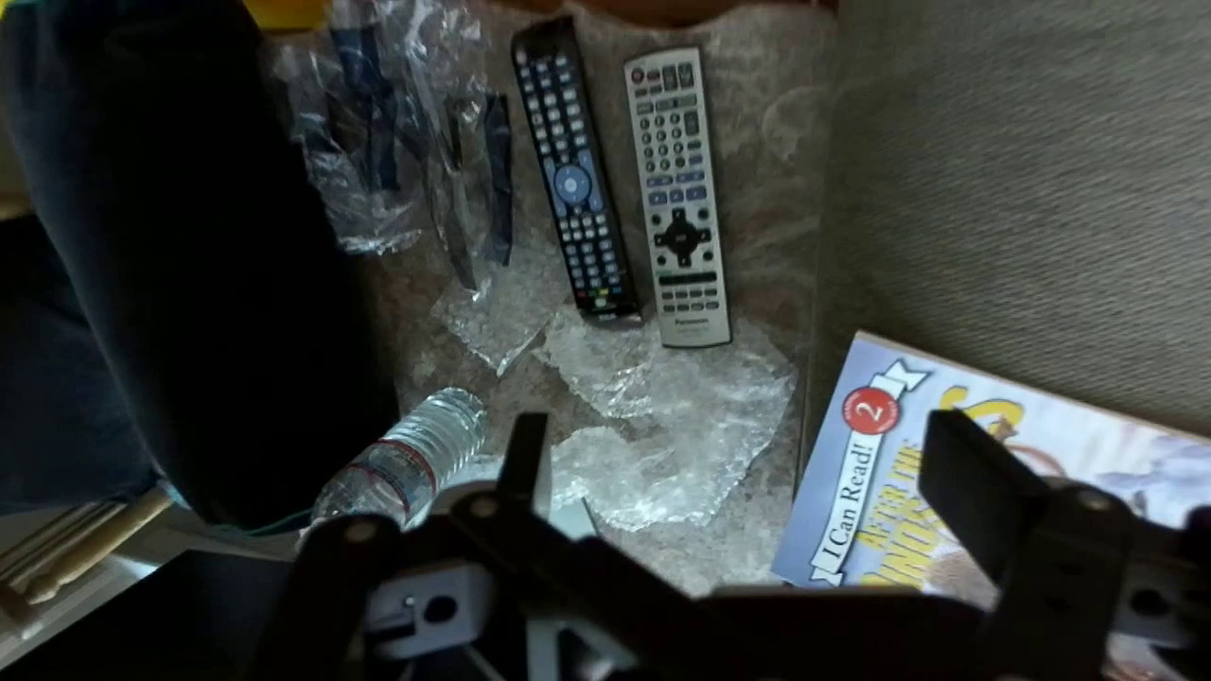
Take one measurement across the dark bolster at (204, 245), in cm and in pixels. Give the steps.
Physical size ~ 17.7 cm
Endpoints: (79, 297), (321, 197)
Size in pixels = sqrt((321 - 79)**2 + (297 - 197)**2) = 262 px
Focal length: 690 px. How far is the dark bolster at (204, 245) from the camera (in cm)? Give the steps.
Depth = focal length * physical size / size in pixels = 690 * 17.7 / 262 = 46.6 cm
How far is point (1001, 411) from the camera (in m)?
0.310
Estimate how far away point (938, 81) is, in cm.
29.1
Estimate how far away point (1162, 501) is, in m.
0.301
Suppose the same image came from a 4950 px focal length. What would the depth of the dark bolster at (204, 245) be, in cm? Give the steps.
Depth = focal length * physical size / size in pixels = 4950 * 17.7 / 262 = 334.4 cm
